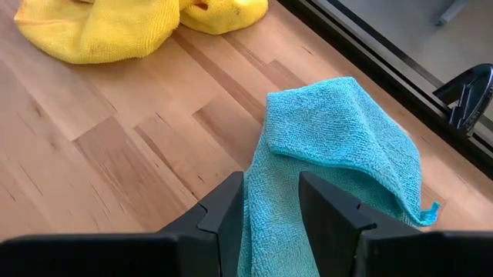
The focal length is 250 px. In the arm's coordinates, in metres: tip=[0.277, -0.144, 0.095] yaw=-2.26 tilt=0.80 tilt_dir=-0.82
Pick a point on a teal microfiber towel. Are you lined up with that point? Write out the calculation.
Teal microfiber towel: pixel (333, 137)
Going straight down, the gripper lands at: (249, 211)
Offset right in the picture ≈ 0.060 m
Offset up in the picture ≈ 0.052 m
Picture right, in the arm's axes = (cos(yaw), sin(yaw)) = (cos(-2.26), sin(-2.26)) = (-0.636, -0.772)
Picture up, in the arm's axes = (-sin(yaw), cos(yaw)) = (0.772, -0.636)
Move = offset right × picture right + offset up × picture up = 0.060 × (-0.636, -0.772) + 0.052 × (0.772, -0.636) = (0.002, -0.079) m
Goal = tip + move = (0.277, -0.144) + (0.002, -0.079) = (0.279, -0.223) m
Distance to move = √(0.002² + (-0.079)²) = 0.079 m
Lined up (within 0.02 m)? 0.079 ≥ 0.02, so no
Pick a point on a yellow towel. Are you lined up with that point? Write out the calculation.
Yellow towel: pixel (88, 31)
Going straight down, the gripper lands at: (249, 211)
Offset right in the picture ≈ -0.148 m
Offset up in the picture ≈ 0.149 m
Picture right, in the arm's axes = (cos(yaw), sin(yaw)) = (cos(-2.26), sin(-2.26)) = (-0.636, -0.772)
Picture up, in the arm's axes = (-sin(yaw), cos(yaw)) = (0.772, -0.636)
Move = offset right × picture right + offset up × picture up = -0.148 × (-0.636, -0.772) + 0.149 × (0.772, -0.636) = (0.209, 0.019) m
Goal = tip + move = (0.277, -0.144) + (0.209, 0.019) = (0.486, -0.125) m
Distance to move = √(0.209² + 0.019²) = 0.210 m
Lined up (within 0.02 m)? 0.210 ≥ 0.02, so no
